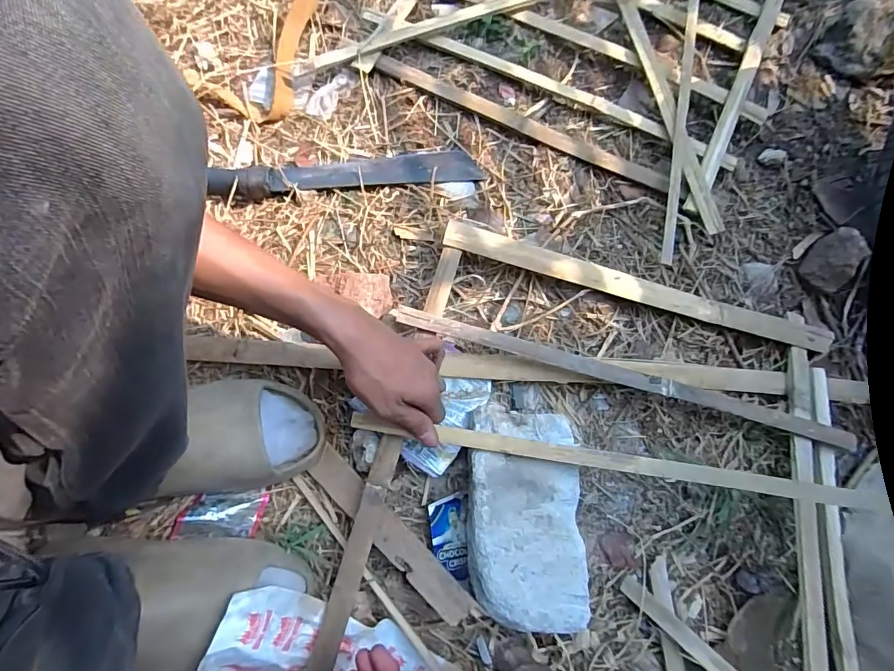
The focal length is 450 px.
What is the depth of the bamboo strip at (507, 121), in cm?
57.2
